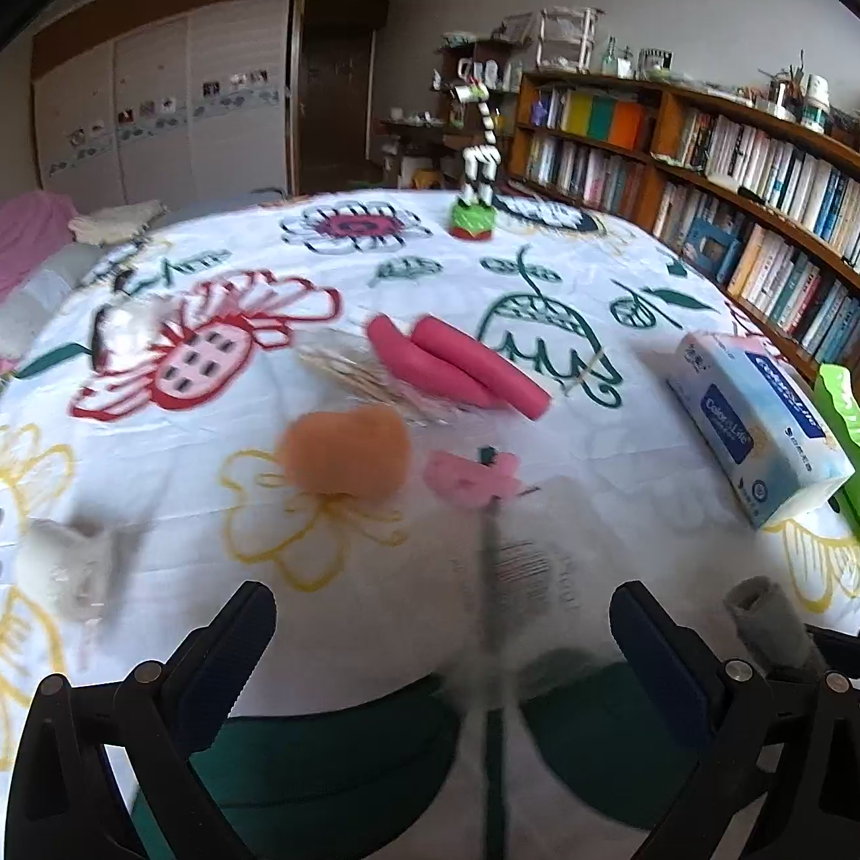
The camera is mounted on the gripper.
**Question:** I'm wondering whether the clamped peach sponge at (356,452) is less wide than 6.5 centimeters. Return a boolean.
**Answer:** True

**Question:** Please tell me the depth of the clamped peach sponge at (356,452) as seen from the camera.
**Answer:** 0.151 meters

